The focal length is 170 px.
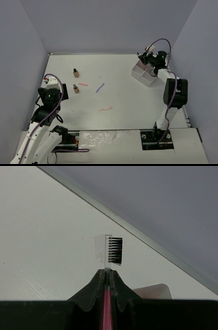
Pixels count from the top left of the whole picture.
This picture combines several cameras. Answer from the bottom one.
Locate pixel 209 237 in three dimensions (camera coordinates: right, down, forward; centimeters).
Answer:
(19.5, -2.0, 32.2)

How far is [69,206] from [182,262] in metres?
0.312

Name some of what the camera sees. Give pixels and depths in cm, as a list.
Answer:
- white tray (155, 290): 21.1 cm
- pink-handled brow brush (110, 251): 14.2 cm

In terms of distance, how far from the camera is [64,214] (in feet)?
1.340

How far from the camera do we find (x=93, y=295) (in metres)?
0.088

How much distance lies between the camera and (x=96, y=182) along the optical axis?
43.2cm

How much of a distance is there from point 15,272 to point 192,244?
1.208 feet

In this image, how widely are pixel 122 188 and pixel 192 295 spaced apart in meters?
0.278

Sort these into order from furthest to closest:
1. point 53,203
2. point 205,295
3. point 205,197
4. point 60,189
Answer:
point 60,189, point 53,203, point 205,295, point 205,197

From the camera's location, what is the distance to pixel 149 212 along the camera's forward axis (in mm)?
380

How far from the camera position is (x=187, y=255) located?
0.388 metres

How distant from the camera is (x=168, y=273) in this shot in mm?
360

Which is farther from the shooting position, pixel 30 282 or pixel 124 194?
pixel 124 194

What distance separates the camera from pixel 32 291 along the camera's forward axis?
11.79 inches

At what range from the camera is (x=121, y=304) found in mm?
73

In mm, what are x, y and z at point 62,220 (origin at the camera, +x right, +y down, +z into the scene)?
(-111, -65, 397)

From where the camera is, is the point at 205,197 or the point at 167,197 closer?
the point at 205,197

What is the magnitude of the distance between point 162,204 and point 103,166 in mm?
160
